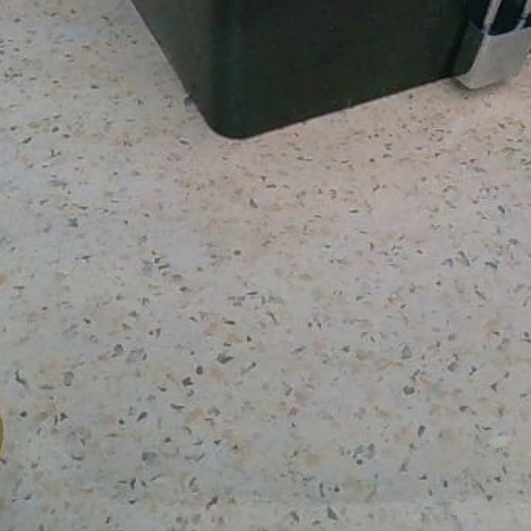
Suppose a robot must pull the silvery padlock, not push it, so it lines up with the image centre. Which side of the silvery padlock should the gripper hold, right or left? Left.
With pixel columns counted from the left edge, is the silvery padlock's column minus the centre column positive or negative? Positive.
